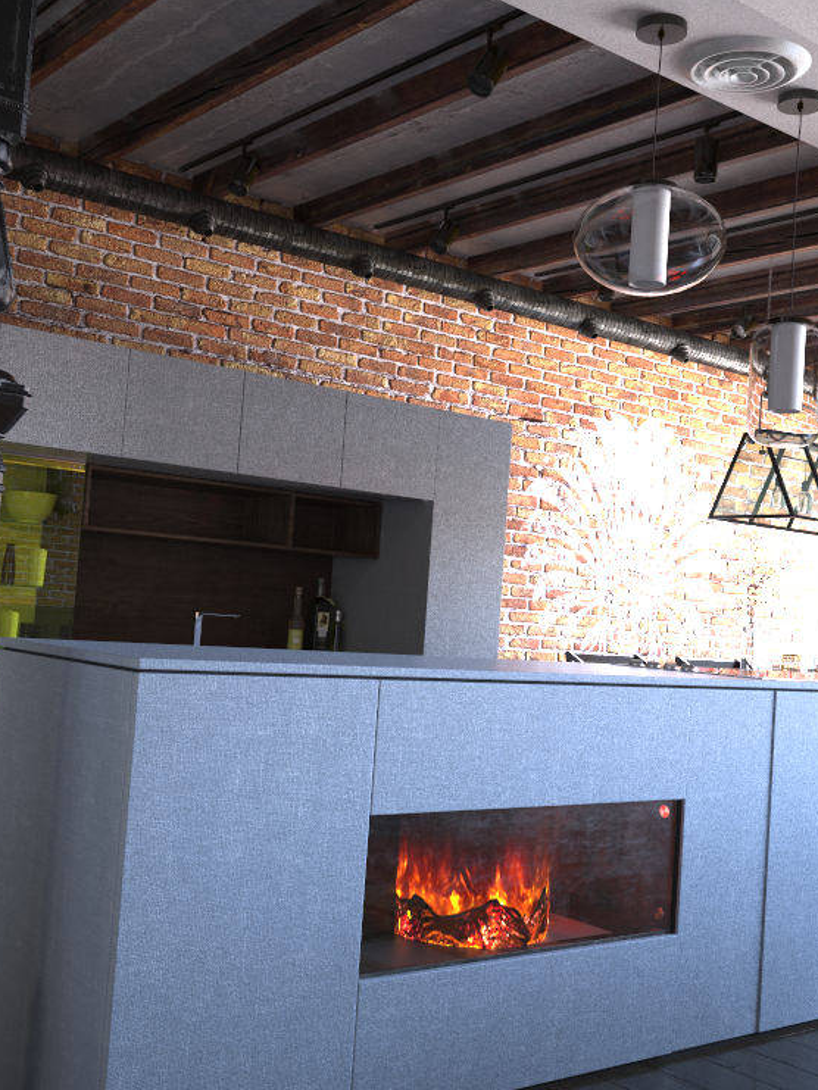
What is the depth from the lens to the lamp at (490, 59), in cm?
391.8
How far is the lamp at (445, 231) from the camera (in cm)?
565.9
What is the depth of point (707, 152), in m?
4.522
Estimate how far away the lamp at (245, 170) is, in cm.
503.7
